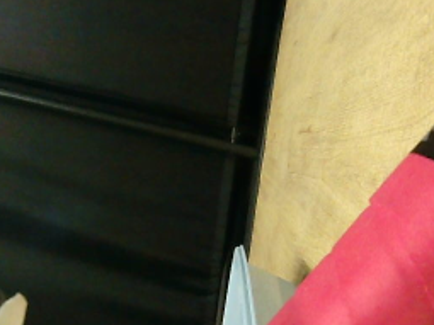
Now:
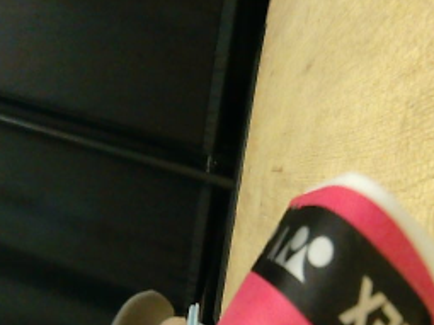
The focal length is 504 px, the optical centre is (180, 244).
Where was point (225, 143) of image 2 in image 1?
[245, 114]
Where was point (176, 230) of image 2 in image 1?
[201, 198]
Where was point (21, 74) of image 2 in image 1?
[53, 57]
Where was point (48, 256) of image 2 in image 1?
[84, 227]
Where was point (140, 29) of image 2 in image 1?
[163, 10]
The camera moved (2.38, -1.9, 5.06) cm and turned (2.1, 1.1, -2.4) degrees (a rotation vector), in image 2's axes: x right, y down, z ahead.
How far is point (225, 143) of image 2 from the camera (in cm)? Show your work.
Match in image 1: (245, 114)
Lens distortion: small
Corrected for the turn = (245, 114) rotated by (-2.1, -1.1, 2.4) degrees = (240, 136)
Shift in x = 240 − 225 = 15 px
Pixels from centre = 240 − 180 = 60 px
Depth = (focal length × move right − pixels from centre × move ahead) / shift = (504 × 2.38 − 60 × 5.06) / 15 = (1199.52 − 303.6) / 15 = 895.92 / 15 = 59.7 cm
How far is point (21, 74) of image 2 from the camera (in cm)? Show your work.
Match in image 1: (53, 57)
Lens distortion: small
Corrected for the turn = (53, 57) rotated by (-2.1, -1.1, 2.4) degrees = (52, 72)
Shift in x = 52 − 21 = 31 px
Pixels from centre = 52 − 180 = -128 px
Depth = (focal length × move right − pixels from centre × move ahead) / shift = (504 × 2.38 − (-128) × 5.06) / 31 = (1199.52 − (-647.68)) / 31 = 1847.2 / 31 = 59.6 cm
